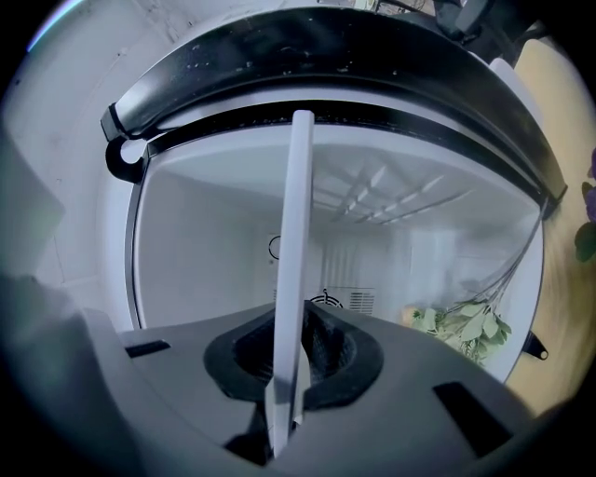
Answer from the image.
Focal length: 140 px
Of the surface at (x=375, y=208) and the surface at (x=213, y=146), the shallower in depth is the surface at (x=213, y=146).
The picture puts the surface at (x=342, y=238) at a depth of 9.2 inches.
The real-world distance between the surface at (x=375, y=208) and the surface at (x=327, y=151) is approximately 3.8 inches.
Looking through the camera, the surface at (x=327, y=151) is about 3.1 inches away.
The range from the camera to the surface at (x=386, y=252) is 9.1 inches.
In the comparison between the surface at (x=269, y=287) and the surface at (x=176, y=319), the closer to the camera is the surface at (x=176, y=319).
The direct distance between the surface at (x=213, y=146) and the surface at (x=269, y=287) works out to 9.0 inches.
